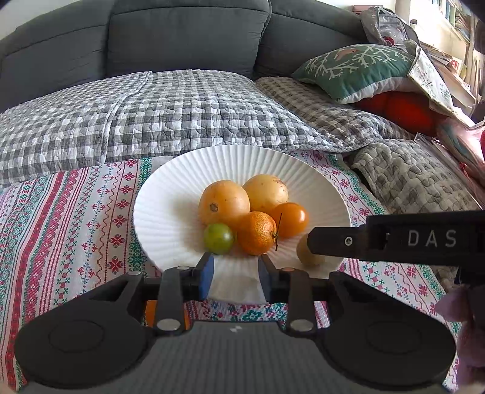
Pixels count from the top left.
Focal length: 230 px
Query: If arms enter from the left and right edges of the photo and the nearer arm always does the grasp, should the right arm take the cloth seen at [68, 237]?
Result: No
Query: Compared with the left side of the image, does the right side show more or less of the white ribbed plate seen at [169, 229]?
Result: Less
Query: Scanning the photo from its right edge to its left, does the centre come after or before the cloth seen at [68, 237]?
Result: Before
